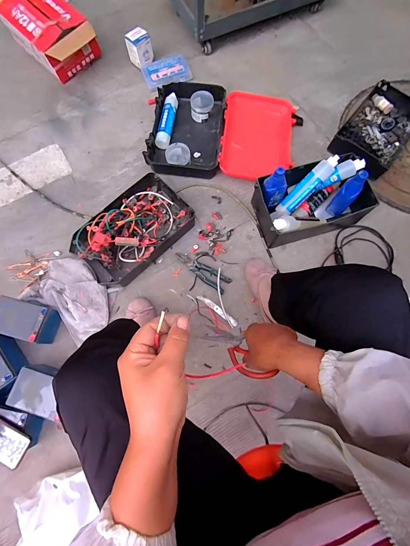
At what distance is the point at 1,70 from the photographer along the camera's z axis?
1.120 metres

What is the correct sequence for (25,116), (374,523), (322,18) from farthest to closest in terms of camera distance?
1. (322,18)
2. (25,116)
3. (374,523)

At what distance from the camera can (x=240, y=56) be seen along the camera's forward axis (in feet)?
3.712

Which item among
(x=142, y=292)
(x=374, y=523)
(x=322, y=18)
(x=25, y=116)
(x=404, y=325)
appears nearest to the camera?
(x=374, y=523)

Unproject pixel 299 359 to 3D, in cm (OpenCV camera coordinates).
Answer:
(13.4, 12.3, 39.7)

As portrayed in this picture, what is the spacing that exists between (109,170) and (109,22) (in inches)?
26.61

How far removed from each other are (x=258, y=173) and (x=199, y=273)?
15.44 inches

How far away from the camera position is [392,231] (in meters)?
0.933

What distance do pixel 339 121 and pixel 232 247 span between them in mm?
663

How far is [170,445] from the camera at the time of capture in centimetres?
25.7

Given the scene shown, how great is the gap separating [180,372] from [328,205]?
0.848 m

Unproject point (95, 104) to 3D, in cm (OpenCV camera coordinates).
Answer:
(-42.0, -64.7, 108.3)

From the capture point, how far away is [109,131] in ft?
3.462

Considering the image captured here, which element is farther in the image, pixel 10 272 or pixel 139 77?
pixel 139 77

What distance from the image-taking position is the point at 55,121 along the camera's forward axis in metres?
1.068

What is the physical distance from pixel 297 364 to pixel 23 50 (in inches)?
60.04

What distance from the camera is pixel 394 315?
405 millimetres

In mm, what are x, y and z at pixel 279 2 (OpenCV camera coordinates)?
(287, -1037, 1077)

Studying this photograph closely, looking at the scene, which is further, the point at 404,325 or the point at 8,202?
the point at 8,202

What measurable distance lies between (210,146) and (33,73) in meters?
0.768

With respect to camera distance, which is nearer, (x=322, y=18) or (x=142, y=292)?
(x=142, y=292)

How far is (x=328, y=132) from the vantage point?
1046 millimetres

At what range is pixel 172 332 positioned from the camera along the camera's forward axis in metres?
0.291
